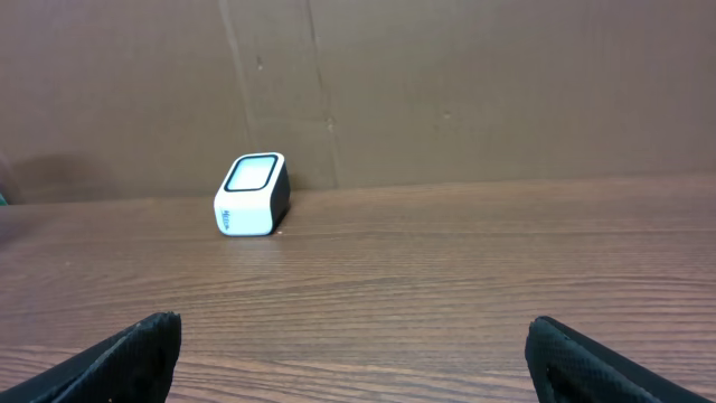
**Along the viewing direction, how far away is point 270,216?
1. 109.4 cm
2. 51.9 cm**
2

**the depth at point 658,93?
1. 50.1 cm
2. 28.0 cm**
1

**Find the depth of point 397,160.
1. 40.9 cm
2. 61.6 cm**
2

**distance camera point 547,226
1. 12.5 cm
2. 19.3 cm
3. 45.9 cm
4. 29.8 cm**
3

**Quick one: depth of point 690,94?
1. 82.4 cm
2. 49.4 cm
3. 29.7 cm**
2

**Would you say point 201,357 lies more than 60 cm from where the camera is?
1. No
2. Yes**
1

